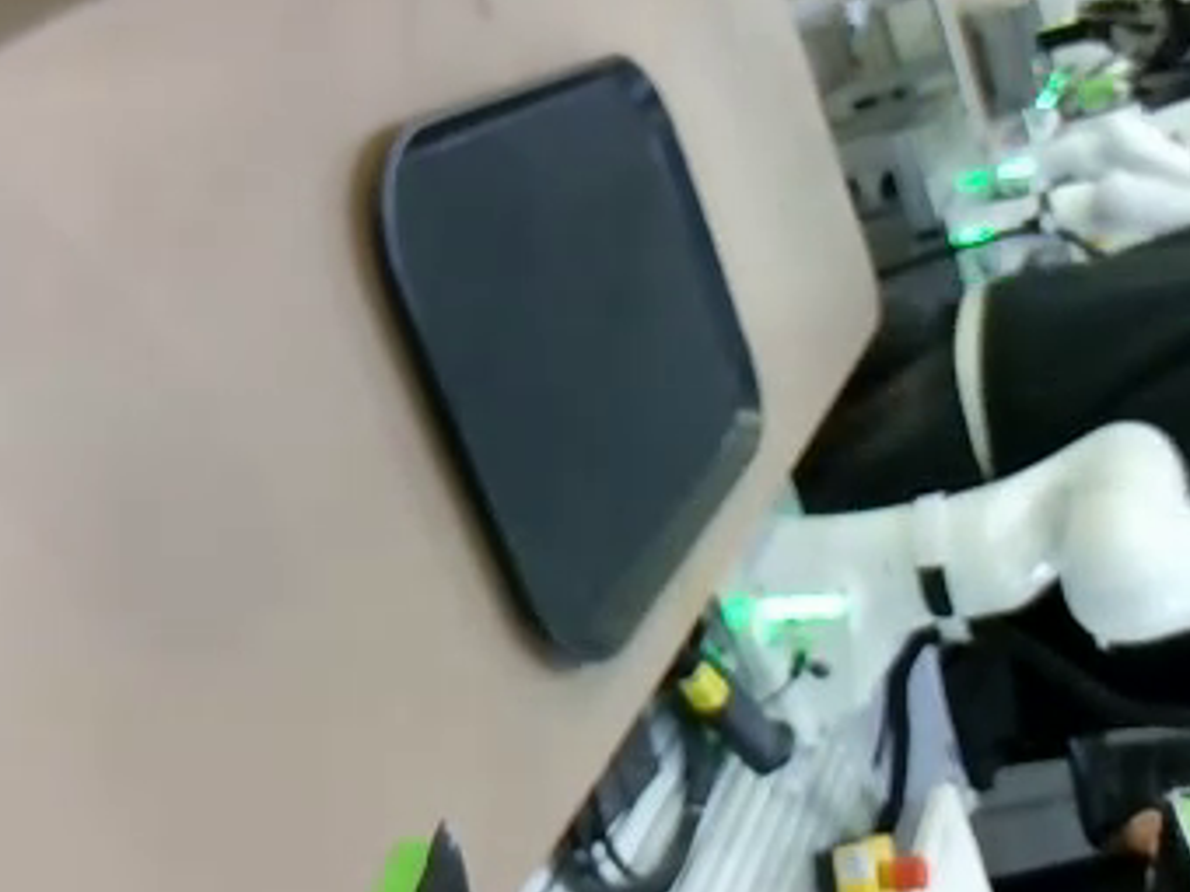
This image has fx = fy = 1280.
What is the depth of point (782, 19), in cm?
112.6
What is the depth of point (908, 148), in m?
2.495
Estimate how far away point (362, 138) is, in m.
0.521
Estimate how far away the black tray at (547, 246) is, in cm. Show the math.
Physical span ≈ 26.5 cm
Opposite edges: (496, 101), (660, 592)
Apparent span = √((660 - 496)² + (592 - 101)²) = 518 px
Depth = focal length · physical span / apparent span = 1280 · 26.5 / 518 = 65.5 cm
